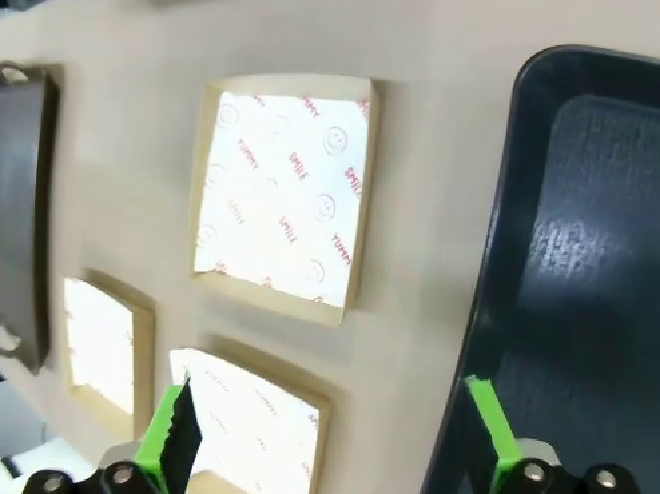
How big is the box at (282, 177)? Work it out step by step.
True size ≈ 16.0 cm
Opposite edges: (268, 308), (294, 75)
Size in pixels = √((294 - 268)² + (308 - 75)²) = 234 px
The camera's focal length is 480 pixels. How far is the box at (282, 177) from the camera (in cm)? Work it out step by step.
Depth = focal length × true size / size in pixels = 480 × 16.0 / 234 = 32.8 cm
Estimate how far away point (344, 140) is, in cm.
29.7
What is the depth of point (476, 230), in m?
0.26
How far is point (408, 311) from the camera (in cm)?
28.8
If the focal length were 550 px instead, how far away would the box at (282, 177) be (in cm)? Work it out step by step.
Depth = focal length × true size / size in pixels = 550 × 16.0 / 234 = 37.6 cm
